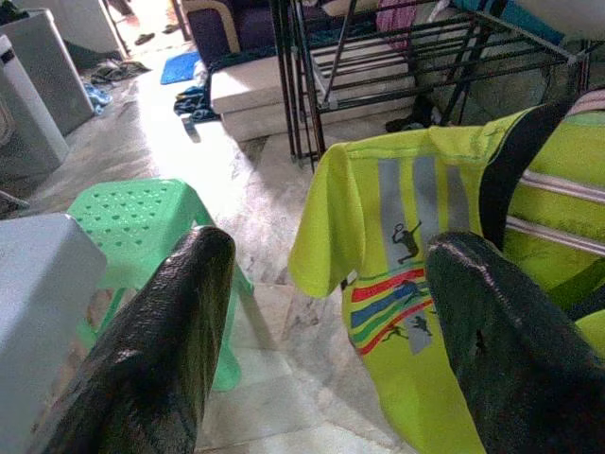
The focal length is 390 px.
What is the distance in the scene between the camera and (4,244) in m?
0.22

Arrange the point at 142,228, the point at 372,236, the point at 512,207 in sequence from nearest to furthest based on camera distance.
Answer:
the point at 512,207 < the point at 372,236 < the point at 142,228

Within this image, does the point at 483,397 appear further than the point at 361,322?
No

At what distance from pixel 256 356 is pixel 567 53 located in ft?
3.07

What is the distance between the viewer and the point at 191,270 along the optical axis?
0.07 meters

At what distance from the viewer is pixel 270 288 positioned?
1.09 metres

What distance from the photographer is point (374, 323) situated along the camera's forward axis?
0.43 metres

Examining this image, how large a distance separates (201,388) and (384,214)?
0.905 ft

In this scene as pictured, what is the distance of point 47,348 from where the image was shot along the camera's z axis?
21.7 cm

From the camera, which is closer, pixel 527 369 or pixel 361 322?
pixel 527 369

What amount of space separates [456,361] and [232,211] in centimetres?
130.1

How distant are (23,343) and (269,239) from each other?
1.03 metres

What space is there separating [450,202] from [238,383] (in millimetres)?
760

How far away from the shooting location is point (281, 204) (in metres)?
1.34

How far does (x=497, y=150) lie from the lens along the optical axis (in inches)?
9.91

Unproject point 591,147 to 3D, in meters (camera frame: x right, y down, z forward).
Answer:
(0.159, -0.044, 0.212)

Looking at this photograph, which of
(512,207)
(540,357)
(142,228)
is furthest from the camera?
(142,228)

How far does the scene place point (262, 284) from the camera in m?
1.10

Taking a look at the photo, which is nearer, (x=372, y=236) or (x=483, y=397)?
(x=483, y=397)

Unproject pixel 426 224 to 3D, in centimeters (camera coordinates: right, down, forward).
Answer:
(10.1, -0.2, 31.9)

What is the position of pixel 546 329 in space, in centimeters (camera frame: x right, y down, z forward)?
(3.8, 1.6, 6.1)

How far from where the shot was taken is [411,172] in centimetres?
30.3

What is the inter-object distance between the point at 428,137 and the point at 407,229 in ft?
0.27
